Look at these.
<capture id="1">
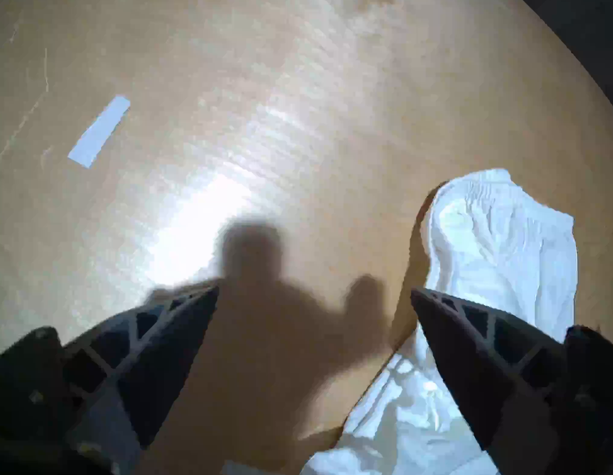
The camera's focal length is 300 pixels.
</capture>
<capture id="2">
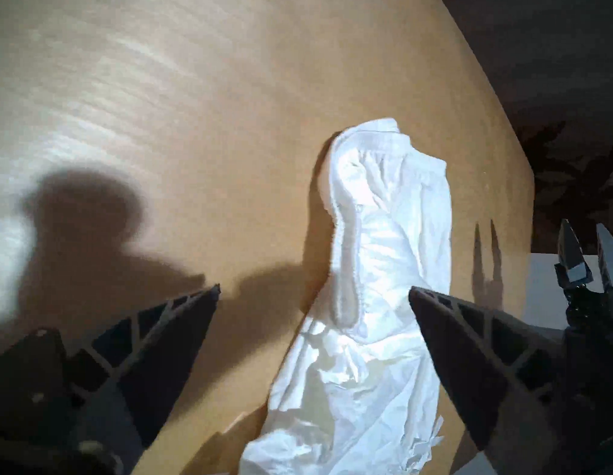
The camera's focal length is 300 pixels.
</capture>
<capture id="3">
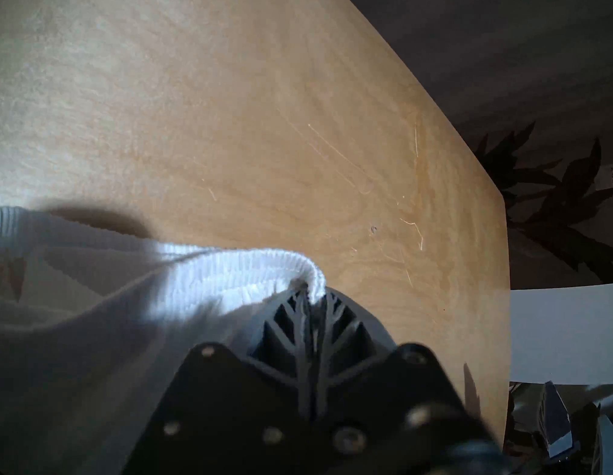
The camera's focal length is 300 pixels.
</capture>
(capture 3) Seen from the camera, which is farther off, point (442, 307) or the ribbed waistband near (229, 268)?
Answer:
Looking at point (442, 307) and the ribbed waistband near (229, 268), the one further back is point (442, 307).
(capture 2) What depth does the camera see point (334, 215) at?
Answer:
Point (334, 215) is at a depth of 188 mm.
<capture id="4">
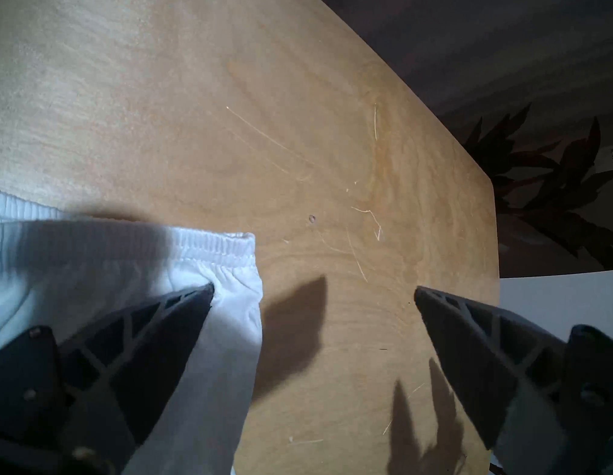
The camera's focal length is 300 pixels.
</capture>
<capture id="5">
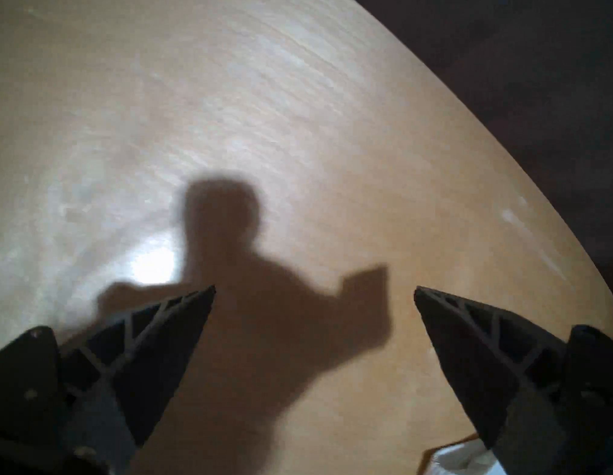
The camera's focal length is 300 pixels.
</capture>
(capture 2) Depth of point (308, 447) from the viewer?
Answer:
The distance from the camera to point (308, 447) is 152 mm.
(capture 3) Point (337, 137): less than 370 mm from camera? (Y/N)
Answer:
Y.
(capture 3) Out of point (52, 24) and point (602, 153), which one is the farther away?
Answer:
Of the pair point (52, 24) and point (602, 153), the one farther out is point (602, 153).
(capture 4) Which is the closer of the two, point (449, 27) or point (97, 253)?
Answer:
Between point (449, 27) and point (97, 253), the one that comes first in depth is point (97, 253).
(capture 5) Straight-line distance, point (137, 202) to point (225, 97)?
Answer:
Between point (137, 202) and point (225, 97), the distance is 64 mm.
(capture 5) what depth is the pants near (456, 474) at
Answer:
In camera coordinates, the pants near (456, 474) have a depth of 154 mm.
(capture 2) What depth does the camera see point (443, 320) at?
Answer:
The camera is separated from point (443, 320) by 87 mm.
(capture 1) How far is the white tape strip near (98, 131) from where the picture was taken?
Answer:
The estimated depth of the white tape strip near (98, 131) from the camera is 150 mm.
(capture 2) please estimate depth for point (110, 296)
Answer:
The image puts point (110, 296) at a depth of 120 mm.
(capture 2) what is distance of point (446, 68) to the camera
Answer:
Relative to the camera, point (446, 68) sits at a depth of 311 mm.
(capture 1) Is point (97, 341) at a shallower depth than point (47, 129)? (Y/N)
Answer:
Y.
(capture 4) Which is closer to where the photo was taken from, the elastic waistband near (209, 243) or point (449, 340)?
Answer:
Of the elastic waistband near (209, 243) and point (449, 340), the camera is closer to point (449, 340).
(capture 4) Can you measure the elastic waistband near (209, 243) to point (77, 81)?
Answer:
The Euclidean distance from the elastic waistband near (209, 243) to point (77, 81) measures 89 mm.
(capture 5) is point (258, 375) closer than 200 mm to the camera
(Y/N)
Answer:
Y.
